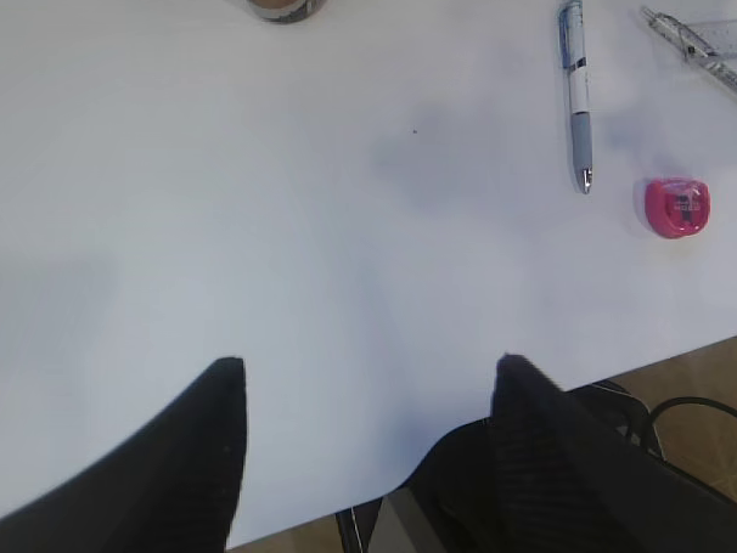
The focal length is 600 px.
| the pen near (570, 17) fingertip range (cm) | 38.2 |
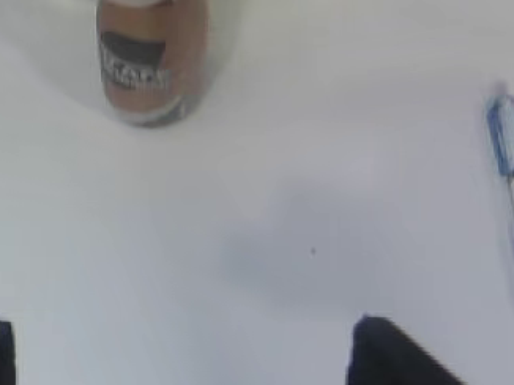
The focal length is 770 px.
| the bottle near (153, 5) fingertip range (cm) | 25.5 |
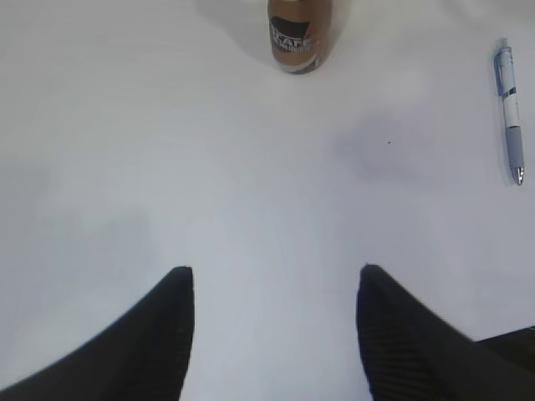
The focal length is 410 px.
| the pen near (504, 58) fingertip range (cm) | 39.9 |
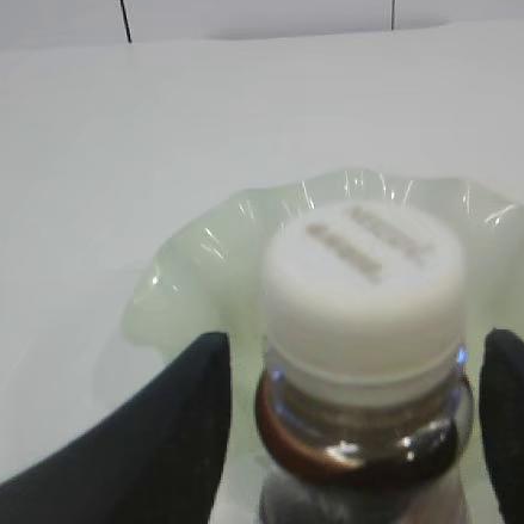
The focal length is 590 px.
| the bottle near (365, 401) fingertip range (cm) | 3.8 |
